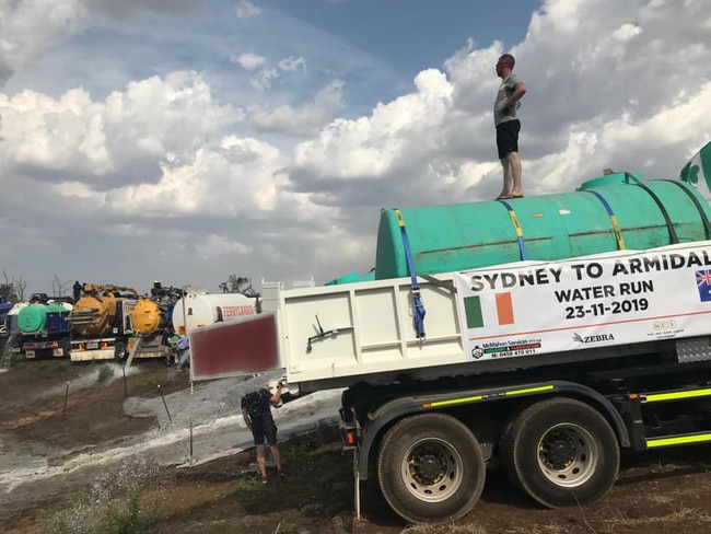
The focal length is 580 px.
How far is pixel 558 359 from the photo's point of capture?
18.0 feet

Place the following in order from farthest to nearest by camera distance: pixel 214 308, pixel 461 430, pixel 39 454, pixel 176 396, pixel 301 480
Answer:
1. pixel 214 308
2. pixel 176 396
3. pixel 39 454
4. pixel 301 480
5. pixel 461 430

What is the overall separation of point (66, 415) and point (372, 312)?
14.2m

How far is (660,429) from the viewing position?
226 inches

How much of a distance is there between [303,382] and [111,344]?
20454 millimetres

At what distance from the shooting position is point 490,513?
5.29 metres

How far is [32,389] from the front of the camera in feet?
68.1

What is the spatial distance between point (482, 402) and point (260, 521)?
2.60 m

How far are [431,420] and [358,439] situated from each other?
71 cm

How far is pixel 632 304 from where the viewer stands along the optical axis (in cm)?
536

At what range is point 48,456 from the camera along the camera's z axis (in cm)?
1209

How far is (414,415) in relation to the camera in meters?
5.27

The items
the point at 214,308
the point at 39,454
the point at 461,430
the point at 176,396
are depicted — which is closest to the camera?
the point at 461,430

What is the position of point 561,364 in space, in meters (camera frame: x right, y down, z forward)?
(2.06, 0.98, 5.77)

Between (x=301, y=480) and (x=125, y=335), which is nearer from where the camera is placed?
(x=301, y=480)

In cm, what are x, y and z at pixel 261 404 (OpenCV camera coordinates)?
(-132, 193, 813)

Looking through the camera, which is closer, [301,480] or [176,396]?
[301,480]

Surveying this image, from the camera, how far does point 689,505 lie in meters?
5.12

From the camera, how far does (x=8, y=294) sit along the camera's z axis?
38.4 m

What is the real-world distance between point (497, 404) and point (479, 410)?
0.18 metres

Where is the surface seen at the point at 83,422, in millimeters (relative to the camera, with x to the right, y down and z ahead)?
(-7029, 4031, 14922)

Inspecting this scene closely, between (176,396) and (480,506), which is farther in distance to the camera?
(176,396)

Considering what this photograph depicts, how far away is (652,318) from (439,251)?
6.78 feet
